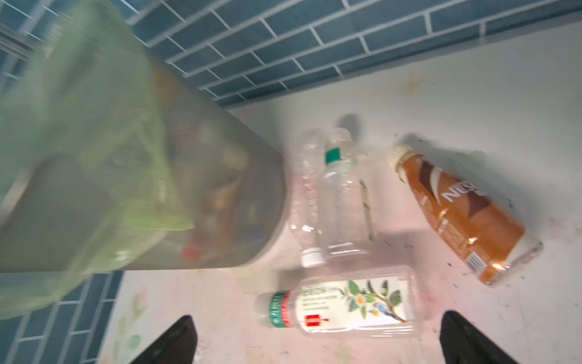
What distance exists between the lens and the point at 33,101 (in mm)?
166

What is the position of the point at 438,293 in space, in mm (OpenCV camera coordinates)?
(161, 114, 254)

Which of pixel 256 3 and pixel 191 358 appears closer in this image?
pixel 191 358

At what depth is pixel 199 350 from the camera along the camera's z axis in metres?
0.43

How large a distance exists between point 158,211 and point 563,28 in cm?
46.7

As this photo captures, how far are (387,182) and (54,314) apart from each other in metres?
0.76

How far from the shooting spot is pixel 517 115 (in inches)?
10.16

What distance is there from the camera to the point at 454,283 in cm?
24.9

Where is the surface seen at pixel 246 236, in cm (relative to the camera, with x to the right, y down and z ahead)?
(-5.9, 7.2, 35.6)

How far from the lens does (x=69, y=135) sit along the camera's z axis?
167mm

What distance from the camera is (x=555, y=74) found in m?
0.25

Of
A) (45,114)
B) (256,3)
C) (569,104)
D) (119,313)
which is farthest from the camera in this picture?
(119,313)

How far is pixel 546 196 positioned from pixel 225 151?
34.0cm

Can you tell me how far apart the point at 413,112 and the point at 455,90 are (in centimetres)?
5.6

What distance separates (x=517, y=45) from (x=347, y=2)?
0.22 m

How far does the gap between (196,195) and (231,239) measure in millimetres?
93

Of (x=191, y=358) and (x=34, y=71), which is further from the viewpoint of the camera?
(x=34, y=71)

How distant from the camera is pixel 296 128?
0.45 metres

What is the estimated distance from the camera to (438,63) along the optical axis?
1.082 ft

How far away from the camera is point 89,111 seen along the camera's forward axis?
0.17m

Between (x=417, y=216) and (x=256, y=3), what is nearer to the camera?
(x=417, y=216)

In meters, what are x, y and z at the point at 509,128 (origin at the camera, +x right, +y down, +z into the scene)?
(0.248, -0.058, 0.259)

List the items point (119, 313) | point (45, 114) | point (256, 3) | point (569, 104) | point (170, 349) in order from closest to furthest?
point (170, 349), point (45, 114), point (569, 104), point (256, 3), point (119, 313)
